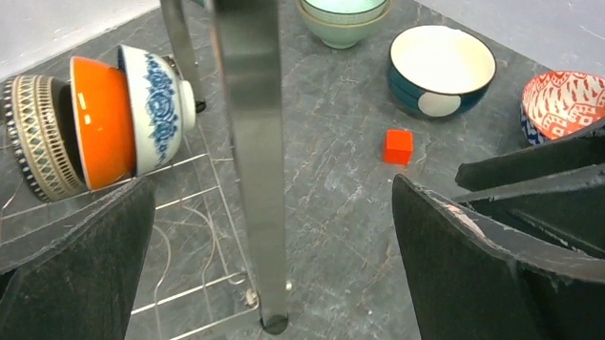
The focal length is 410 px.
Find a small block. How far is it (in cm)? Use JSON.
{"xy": [398, 147], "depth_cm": 41.6}
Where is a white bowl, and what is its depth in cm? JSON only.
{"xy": [162, 100], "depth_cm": 33.1}
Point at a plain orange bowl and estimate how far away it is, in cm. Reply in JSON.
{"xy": [100, 102], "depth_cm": 31.2}
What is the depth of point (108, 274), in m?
0.107
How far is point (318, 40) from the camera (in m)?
0.565
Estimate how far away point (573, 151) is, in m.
0.238
